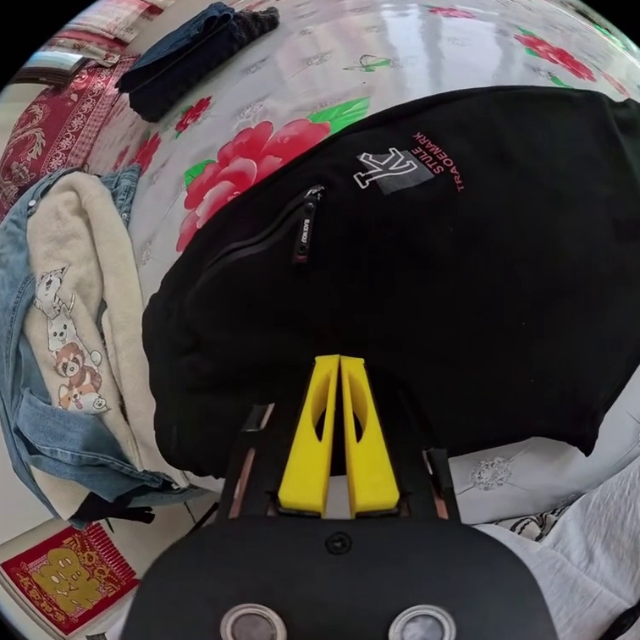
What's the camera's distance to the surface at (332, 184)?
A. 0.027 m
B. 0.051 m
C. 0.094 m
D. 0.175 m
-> D
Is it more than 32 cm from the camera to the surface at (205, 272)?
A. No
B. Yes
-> A
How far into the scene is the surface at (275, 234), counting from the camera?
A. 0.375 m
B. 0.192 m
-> B
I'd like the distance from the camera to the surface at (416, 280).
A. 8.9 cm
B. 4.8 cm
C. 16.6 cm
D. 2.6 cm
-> C
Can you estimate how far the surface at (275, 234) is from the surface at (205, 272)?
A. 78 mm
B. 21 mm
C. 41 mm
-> A
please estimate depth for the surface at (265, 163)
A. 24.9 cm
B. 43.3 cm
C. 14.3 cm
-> A
